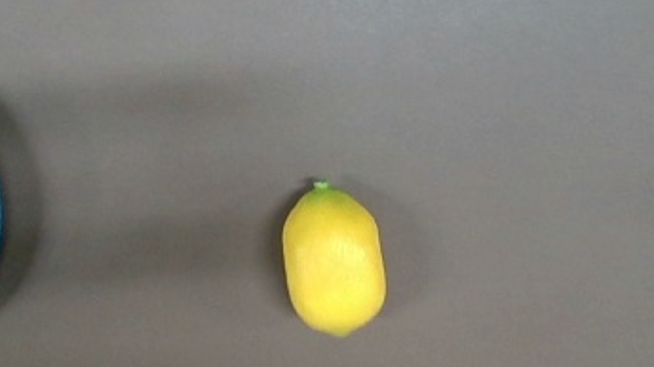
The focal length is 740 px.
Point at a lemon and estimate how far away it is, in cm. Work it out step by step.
Location: (331, 240)
Opposite edges: (322, 181), (344, 335)
Span in pixels = sqrt((344 - 322)**2 + (335 - 181)**2) = 156 px
Actual span ~ 9.3 cm
Distance from the camera = focal length * actual span / span in pixels = 740 * 9.3 / 156 = 44.1 cm
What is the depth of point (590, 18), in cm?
45.2
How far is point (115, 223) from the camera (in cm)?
47.6
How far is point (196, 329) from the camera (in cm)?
48.8
